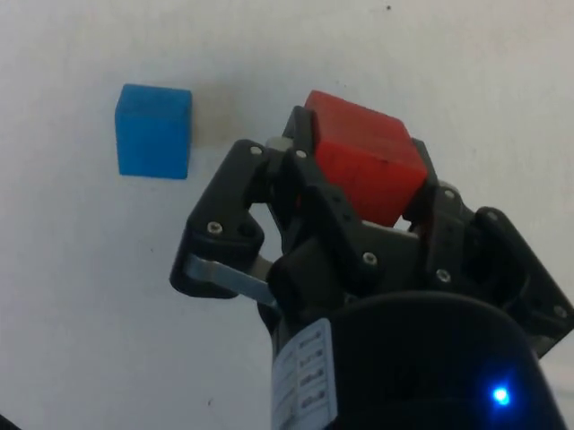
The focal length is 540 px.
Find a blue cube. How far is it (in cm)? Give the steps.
Location: (154, 132)
Edges: (149, 177), (156, 87)
Size in the image = sqrt((156 - 149)**2 + (177 - 87)**2) = 90 px
True size ~ 6.8 cm
Distance = focal length * true size / size in the image = 540 * 6.8 / 90 = 40.8 cm
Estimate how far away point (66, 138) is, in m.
0.435
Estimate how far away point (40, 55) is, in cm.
39.4
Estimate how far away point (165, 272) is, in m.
0.528
